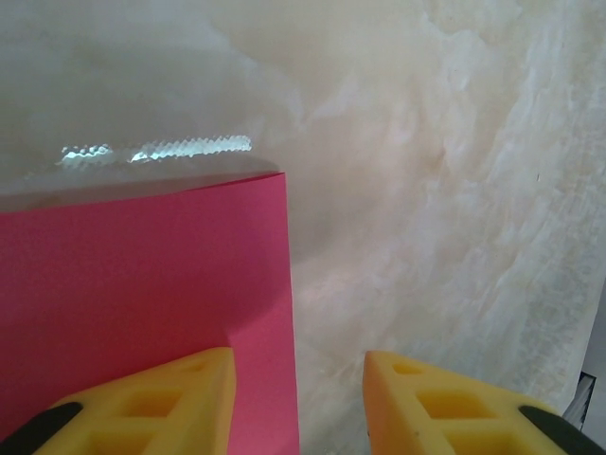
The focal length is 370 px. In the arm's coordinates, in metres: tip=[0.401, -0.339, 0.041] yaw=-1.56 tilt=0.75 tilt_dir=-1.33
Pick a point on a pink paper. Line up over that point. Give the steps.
Pink paper: pixel (120, 288)
Where the gripper would land: (263, 340)
Gap right in the picture ≈ -0.035 m
Gap up in the picture ≈ 0.026 m
Picture right, in the arm's axes = (cos(yaw), sin(yaw)) = (cos(-1.56), sin(-1.56)) = (0.011, -1.000)
Picture up, in the arm's axes = (-sin(yaw), cos(yaw)) = (1.000, 0.011)
Move = gap right * picture right + gap up * picture up = -0.035 * (0.011, -1.000) + 0.026 * (1.000, 0.011) = (0.026, 0.035) m
Goal = tip + move = (0.401, -0.339) + (0.026, 0.035) = (0.427, -0.304) m
Length of the move = sqrt(0.026^2 + 0.035^2) = 0.044 m
Lined up before moving (within 0.02 m)? 0.044 >= 0.02, so no
